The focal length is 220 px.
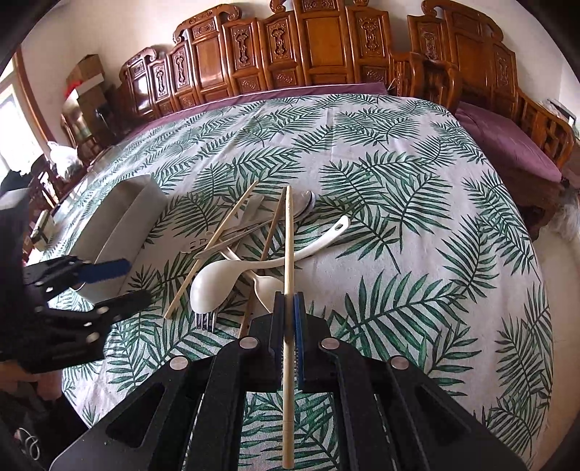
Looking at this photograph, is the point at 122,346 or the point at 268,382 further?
the point at 122,346

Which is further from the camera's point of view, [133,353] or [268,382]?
[133,353]

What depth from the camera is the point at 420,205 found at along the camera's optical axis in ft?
0.743

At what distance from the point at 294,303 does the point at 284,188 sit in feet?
0.607

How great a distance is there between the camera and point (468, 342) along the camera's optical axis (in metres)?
0.130

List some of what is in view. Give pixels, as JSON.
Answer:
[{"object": "pale chopstick", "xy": [288, 254]}]

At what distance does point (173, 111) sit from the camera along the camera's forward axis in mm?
1262

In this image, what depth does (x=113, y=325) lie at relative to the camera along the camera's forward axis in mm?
199

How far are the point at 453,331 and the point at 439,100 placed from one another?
79.9 centimetres

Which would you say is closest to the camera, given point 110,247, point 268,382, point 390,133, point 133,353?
point 268,382

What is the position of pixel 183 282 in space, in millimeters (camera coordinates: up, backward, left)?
(-41, -221, 114)

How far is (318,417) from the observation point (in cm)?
12.7

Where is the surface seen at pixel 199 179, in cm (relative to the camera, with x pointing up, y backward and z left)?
(10.8, -33.9, 14.8)

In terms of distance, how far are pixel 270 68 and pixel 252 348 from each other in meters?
1.342

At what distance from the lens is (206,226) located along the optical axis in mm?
265

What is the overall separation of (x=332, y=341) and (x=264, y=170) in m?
0.278

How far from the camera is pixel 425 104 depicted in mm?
413

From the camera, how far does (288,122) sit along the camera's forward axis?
41.4cm
